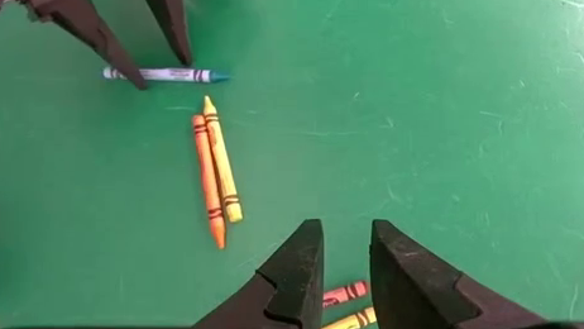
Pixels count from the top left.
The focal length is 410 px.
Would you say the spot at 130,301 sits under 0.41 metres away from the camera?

yes

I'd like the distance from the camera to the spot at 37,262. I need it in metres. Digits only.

0.27

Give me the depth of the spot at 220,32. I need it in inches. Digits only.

13

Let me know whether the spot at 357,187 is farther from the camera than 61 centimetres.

no

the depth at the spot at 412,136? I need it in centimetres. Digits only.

28

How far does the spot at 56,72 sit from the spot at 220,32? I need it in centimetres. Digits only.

13

